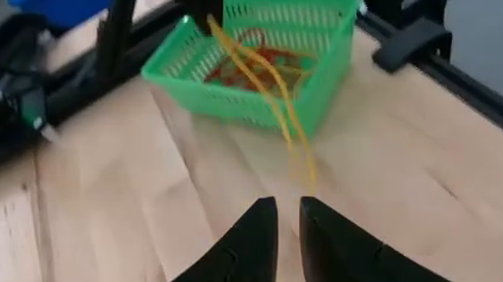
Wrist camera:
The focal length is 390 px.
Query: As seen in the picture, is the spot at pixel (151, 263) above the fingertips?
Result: No
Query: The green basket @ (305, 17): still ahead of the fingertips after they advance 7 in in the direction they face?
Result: Yes
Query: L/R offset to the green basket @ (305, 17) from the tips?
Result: Right: 3.1 cm
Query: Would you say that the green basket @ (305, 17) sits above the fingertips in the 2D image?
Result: Yes
